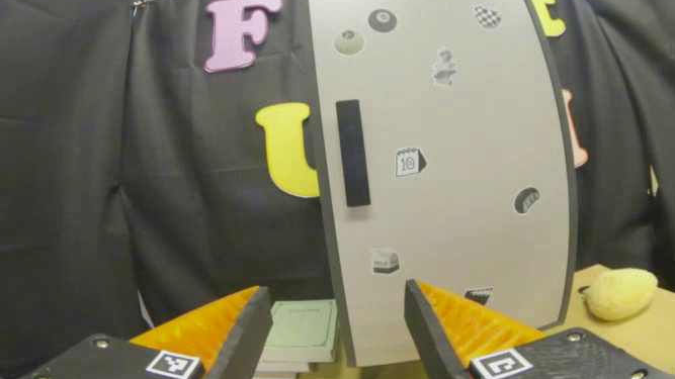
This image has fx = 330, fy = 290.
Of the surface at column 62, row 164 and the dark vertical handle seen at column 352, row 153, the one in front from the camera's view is the dark vertical handle seen at column 352, row 153.
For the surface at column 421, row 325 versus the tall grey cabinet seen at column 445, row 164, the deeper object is the tall grey cabinet seen at column 445, row 164.
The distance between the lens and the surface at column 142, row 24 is 98.6 centimeters.
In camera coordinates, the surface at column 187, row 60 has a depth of 99.5 centimeters.
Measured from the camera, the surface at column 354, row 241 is 48.4 centimeters away.
